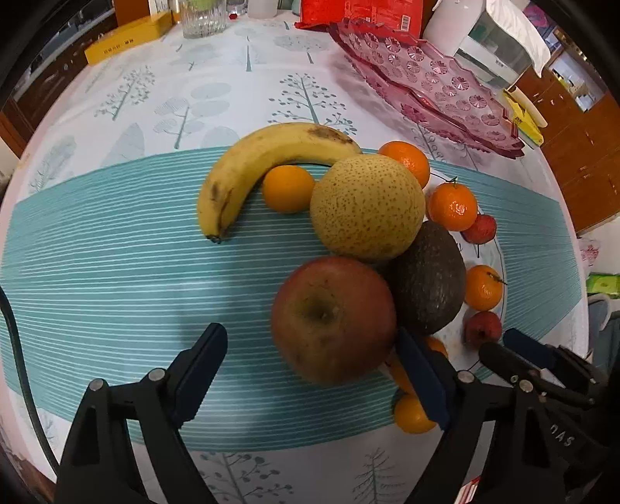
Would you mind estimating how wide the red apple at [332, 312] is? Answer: Best guess: 0.060 metres.
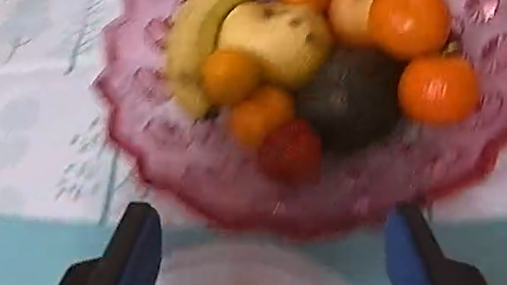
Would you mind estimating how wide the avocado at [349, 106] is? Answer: Best guess: 0.058 metres.
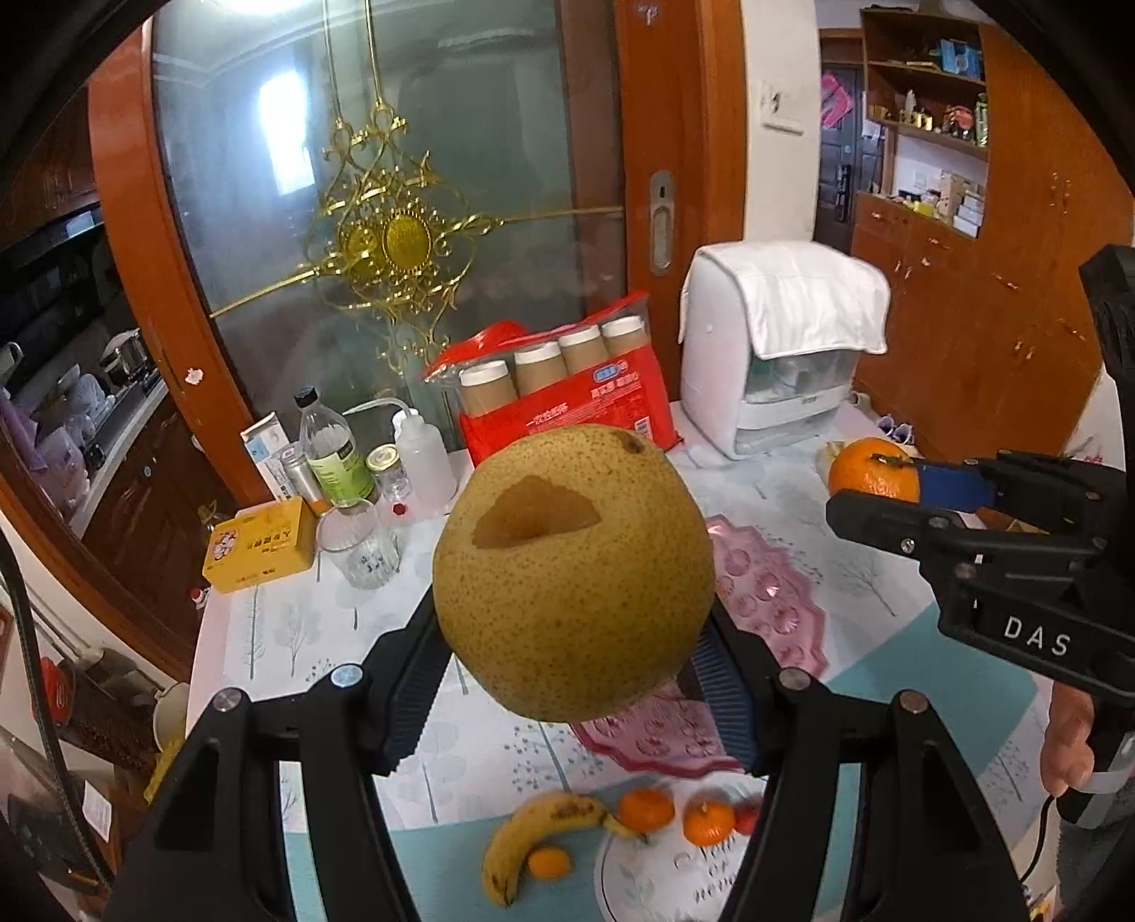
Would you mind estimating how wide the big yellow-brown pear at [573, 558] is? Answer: Best guess: 0.059 metres.
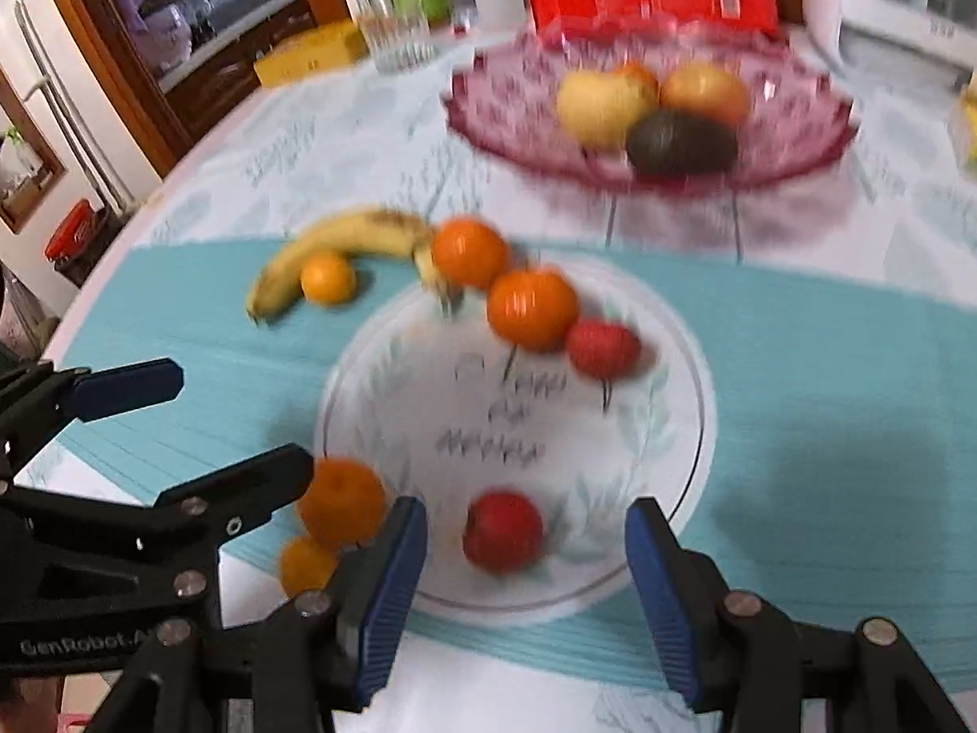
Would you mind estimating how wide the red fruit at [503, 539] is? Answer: Best guess: 0.031 metres.
